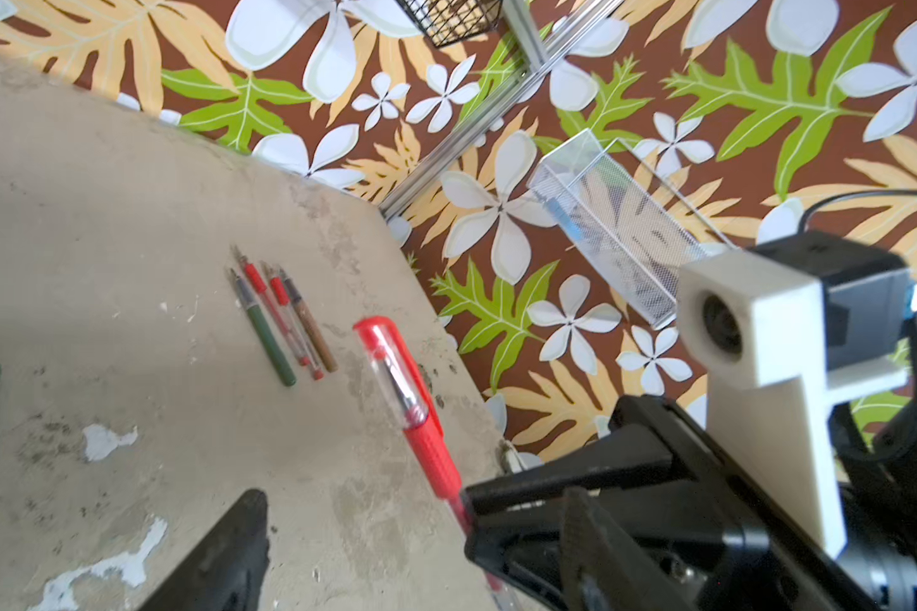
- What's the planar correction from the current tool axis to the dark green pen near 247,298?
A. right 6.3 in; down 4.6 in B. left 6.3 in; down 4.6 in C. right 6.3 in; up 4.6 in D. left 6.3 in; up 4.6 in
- B
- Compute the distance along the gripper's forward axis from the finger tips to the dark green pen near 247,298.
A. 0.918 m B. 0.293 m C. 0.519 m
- B
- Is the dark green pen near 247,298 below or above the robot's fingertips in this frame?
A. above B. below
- A
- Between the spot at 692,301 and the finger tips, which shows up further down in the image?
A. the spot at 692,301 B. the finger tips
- B
